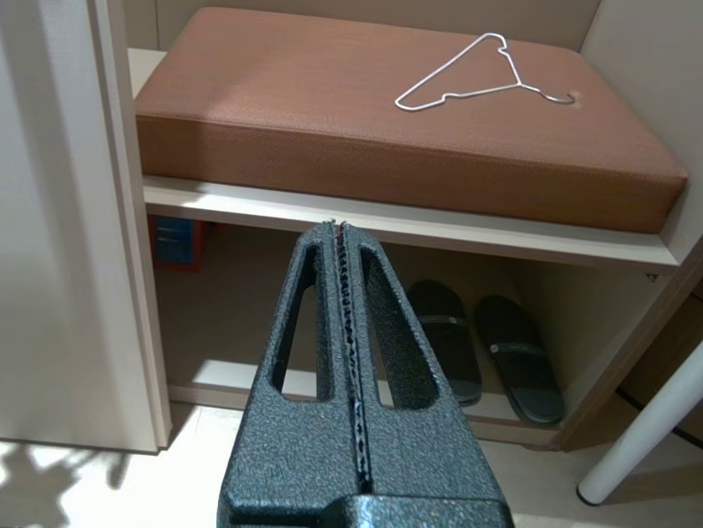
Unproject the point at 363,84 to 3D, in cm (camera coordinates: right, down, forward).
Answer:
(1.2, -25.0, 75.4)

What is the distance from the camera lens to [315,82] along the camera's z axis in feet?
2.424

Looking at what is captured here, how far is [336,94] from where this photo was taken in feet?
2.357

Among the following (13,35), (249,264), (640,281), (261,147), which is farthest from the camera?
(249,264)

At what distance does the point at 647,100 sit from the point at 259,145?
558 mm

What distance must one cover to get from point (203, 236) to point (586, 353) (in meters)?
0.739

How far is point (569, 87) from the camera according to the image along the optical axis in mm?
853

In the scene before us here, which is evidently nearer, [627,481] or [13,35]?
[13,35]

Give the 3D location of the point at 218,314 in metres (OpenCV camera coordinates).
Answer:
(-0.260, 0.096, 1.005)

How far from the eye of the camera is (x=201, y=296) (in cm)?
102.6

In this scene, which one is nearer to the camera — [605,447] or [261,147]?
[261,147]

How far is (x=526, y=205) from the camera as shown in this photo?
2.326 feet

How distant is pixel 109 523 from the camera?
28.88 inches

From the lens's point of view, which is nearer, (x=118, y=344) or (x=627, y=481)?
(x=118, y=344)

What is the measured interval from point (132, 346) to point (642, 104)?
787 mm

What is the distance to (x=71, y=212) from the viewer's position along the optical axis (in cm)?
52.8

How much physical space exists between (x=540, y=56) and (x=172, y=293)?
79.0 cm

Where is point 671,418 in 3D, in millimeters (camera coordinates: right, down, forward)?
(421, 205, 772)

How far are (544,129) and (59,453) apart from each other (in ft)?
2.812

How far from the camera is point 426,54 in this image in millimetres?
885

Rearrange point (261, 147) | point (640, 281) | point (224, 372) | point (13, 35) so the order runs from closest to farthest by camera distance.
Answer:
1. point (13, 35)
2. point (261, 147)
3. point (640, 281)
4. point (224, 372)

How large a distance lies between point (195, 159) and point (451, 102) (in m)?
0.351

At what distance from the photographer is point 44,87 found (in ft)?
1.455
